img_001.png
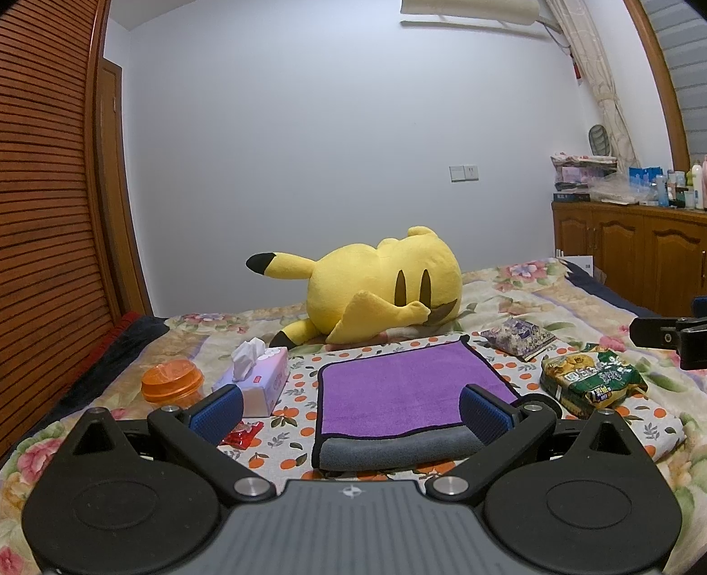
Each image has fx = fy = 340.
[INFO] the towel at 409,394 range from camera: 19.3 in
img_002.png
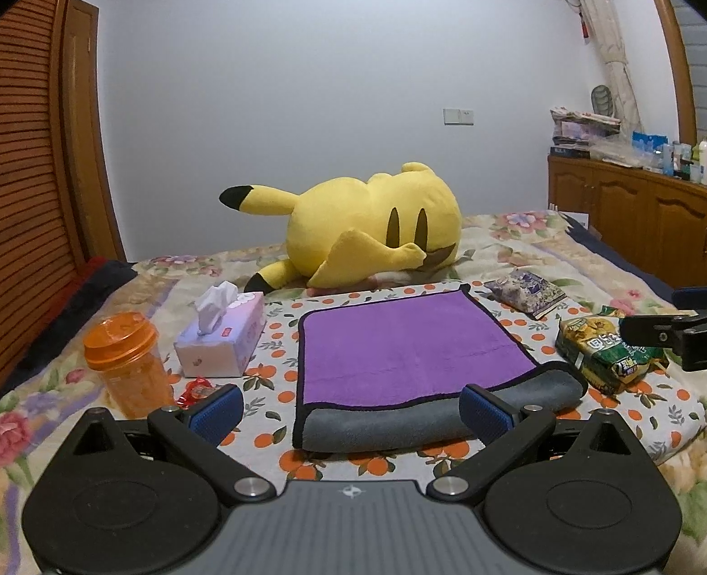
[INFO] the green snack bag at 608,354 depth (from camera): 12.1 in
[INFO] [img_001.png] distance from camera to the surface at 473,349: 24.6 in
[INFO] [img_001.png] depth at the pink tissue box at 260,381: 18.9 in
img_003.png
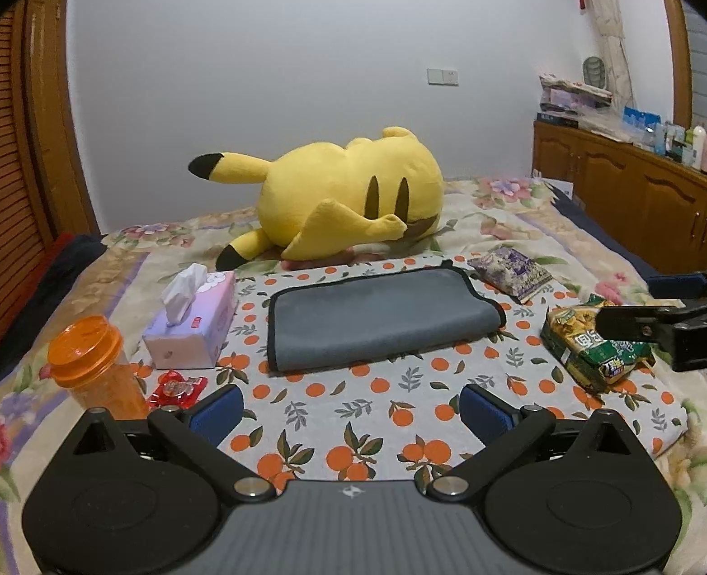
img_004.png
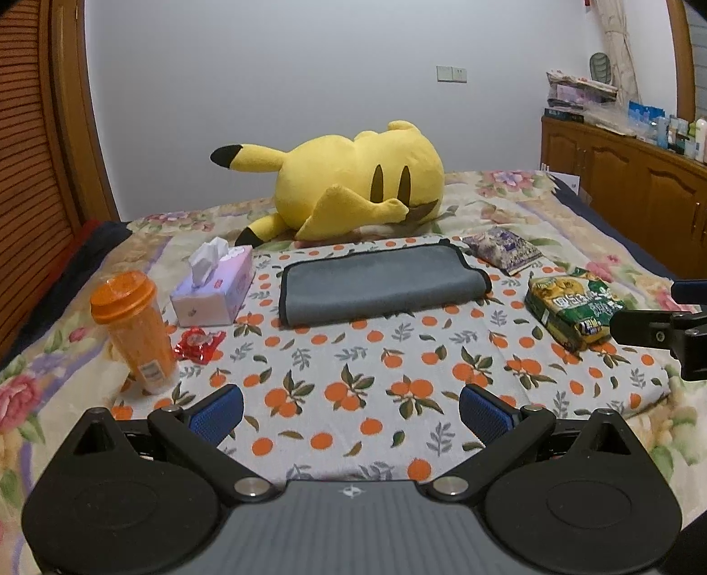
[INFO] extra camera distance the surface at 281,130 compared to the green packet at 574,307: 47.7 in
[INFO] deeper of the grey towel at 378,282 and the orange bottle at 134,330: The grey towel
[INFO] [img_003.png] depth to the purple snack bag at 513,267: 19.9 in
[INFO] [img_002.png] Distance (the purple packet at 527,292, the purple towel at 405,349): 9.5 in
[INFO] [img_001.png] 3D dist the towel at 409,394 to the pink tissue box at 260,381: 9.0 in
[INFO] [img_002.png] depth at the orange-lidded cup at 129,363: 9.6 in
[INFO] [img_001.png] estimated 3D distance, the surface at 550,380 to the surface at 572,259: 60.4 in
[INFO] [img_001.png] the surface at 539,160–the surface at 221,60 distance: 79.4 in
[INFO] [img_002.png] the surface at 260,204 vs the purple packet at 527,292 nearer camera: The purple packet at 527,292
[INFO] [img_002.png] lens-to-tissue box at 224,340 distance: 15.4 in
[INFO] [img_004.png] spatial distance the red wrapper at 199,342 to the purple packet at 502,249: 19.6 in
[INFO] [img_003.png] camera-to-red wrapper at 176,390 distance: 13.1 in
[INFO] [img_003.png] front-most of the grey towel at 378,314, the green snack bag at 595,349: The green snack bag
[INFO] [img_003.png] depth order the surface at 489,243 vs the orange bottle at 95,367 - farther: The surface at 489,243
